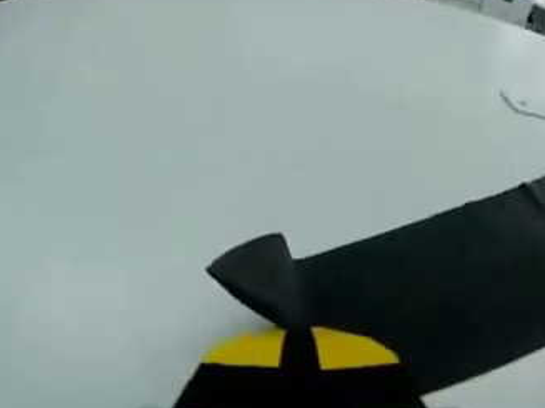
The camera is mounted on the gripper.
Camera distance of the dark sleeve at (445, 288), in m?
0.204 m.

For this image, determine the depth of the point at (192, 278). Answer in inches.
8.2 in.

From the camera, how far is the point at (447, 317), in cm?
19.0 cm.

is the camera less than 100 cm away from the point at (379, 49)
Yes.

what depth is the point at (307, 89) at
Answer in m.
0.372 m.

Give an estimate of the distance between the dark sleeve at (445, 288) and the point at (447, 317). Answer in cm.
2.1 cm.

